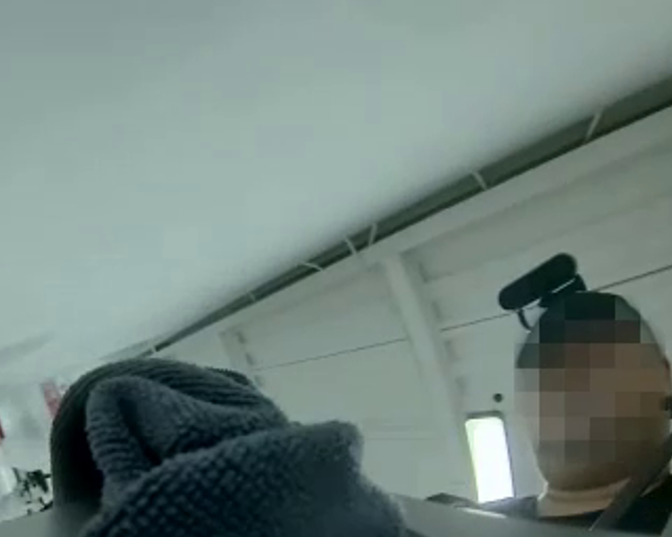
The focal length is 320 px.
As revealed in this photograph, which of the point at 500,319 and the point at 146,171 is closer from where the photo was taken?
the point at 146,171

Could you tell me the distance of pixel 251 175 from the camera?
538mm

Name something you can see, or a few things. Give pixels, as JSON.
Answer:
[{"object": "cloth", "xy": [218, 504]}]

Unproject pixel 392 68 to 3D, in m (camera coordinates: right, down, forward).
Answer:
(0.085, -0.265, 0.411)

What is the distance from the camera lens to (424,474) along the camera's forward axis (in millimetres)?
2093

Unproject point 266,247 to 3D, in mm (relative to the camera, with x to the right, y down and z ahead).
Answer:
(-258, -84, 1189)

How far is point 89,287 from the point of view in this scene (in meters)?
0.619

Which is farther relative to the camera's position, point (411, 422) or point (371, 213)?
point (411, 422)

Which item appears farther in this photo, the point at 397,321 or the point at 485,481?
the point at 397,321

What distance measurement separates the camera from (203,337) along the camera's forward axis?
3094mm

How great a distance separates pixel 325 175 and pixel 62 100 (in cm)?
57.0

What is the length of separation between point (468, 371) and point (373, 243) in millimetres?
937

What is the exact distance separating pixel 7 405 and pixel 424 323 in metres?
1.879

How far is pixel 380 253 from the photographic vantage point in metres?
1.815

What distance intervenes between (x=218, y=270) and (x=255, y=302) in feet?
4.392

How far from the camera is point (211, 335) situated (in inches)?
117.57

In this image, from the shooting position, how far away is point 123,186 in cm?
35.3

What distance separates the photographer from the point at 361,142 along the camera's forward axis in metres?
0.618
